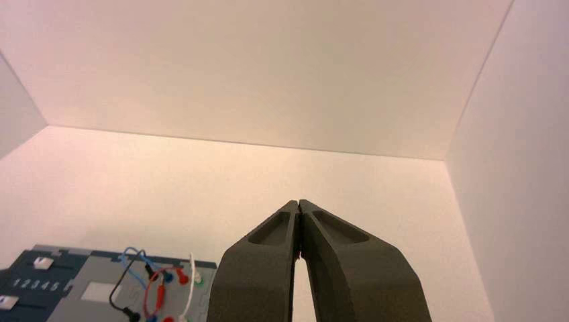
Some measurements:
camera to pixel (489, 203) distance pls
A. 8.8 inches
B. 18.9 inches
B
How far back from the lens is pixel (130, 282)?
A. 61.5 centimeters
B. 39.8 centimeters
B
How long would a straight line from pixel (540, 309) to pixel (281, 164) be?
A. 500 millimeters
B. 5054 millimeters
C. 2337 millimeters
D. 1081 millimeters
A
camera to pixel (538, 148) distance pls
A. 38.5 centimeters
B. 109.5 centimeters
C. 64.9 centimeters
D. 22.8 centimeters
A
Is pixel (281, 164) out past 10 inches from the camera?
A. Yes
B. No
A
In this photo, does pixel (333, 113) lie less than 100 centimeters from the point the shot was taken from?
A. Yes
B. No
A
